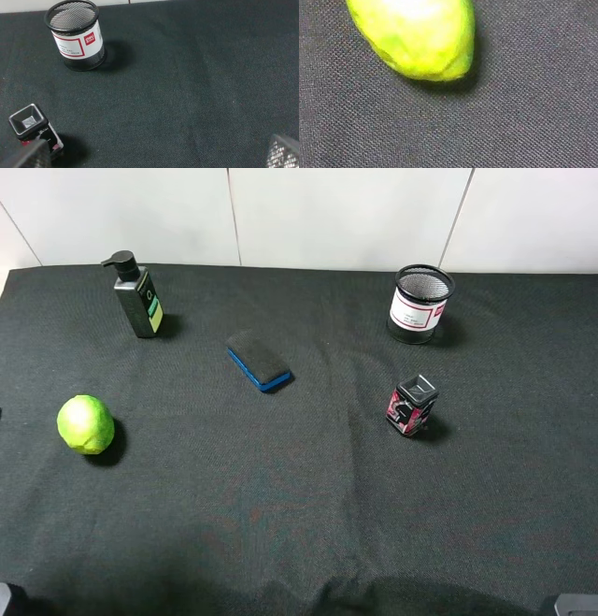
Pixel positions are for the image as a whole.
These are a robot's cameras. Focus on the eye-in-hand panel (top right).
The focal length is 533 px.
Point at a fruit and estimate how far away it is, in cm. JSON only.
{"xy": [411, 8], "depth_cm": 26.3}
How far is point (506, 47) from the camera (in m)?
0.332
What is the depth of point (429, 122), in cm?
32.5
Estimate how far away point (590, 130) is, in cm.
33.9
